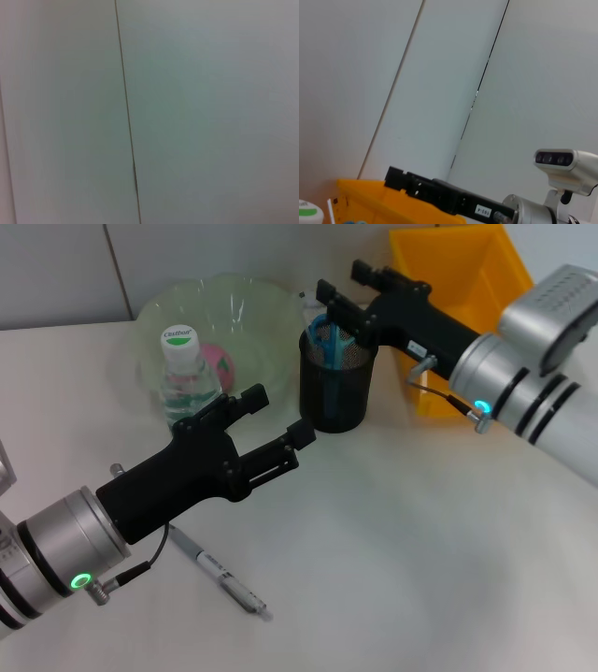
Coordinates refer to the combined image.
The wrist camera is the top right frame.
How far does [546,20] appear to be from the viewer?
0.86 meters

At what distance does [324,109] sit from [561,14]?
71.9 centimetres

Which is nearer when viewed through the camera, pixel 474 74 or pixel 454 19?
pixel 454 19

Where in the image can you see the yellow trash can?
(388,205)

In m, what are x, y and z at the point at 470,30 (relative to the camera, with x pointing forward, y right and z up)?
(0.752, 0.066, 0.219)

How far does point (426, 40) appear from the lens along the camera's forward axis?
0.60 m

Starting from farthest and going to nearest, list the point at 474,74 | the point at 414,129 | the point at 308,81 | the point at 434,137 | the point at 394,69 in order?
1. the point at 474,74
2. the point at 434,137
3. the point at 414,129
4. the point at 394,69
5. the point at 308,81

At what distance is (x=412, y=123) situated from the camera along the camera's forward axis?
642 mm

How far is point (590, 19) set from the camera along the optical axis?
0.81 metres

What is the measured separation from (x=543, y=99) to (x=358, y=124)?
0.54 meters

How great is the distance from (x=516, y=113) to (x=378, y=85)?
0.47 metres

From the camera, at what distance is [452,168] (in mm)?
892

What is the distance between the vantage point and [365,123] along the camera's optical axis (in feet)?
1.70

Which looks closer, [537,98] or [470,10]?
[470,10]

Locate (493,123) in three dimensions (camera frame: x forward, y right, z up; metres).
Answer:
(0.867, 0.149, -0.033)

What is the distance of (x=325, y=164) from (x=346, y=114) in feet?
0.29

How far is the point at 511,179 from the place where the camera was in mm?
809

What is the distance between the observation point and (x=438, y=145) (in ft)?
2.57
